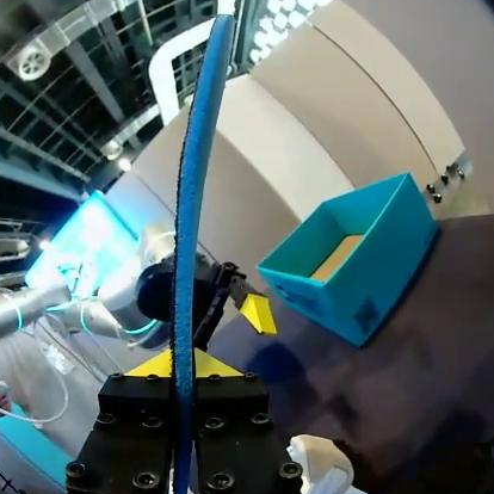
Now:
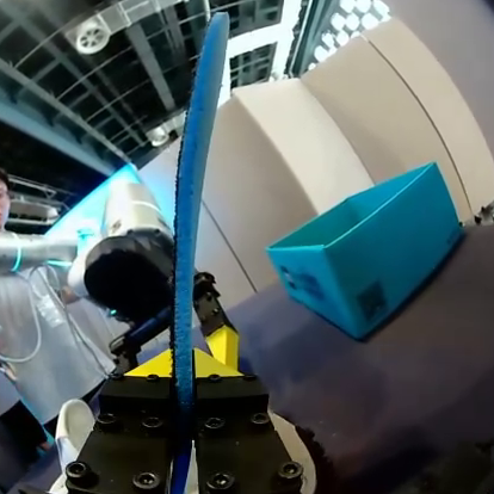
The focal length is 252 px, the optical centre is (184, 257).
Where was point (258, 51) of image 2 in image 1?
[198, 48]
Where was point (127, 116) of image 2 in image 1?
[78, 135]
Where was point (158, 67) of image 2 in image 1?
[102, 81]
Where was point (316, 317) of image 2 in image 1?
[317, 328]
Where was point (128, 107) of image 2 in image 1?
[78, 126]
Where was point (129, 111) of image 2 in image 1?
[80, 130]
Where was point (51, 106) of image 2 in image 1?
[3, 139]
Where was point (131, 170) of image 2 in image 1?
[98, 195]
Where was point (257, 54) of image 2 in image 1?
[198, 51]
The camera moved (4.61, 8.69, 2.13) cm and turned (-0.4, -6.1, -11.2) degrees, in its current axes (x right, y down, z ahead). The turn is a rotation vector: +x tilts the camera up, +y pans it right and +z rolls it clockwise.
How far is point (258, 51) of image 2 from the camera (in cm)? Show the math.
Same point in image 1: (198, 48)
Lens distortion: too large to triangulate
Depth ~ 423.2 cm
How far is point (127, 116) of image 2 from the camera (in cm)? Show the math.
Same point in image 1: (78, 135)
Lens distortion: too large to triangulate
Depth ~ 525.2 cm
